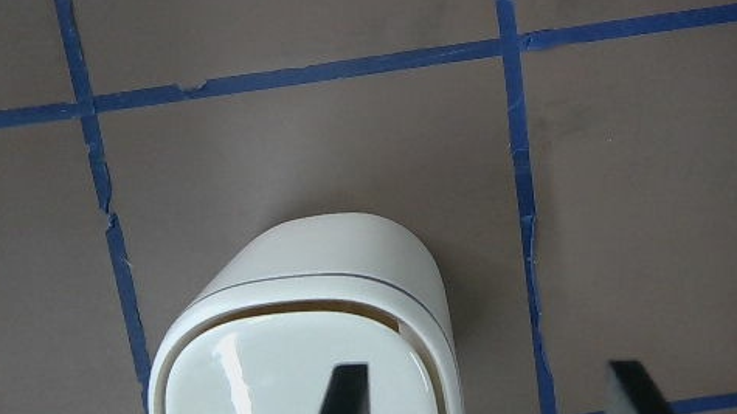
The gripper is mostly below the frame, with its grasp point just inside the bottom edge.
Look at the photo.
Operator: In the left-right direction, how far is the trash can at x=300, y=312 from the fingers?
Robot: 6.5 cm to the left
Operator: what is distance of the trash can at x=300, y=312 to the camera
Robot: about 28.1 cm
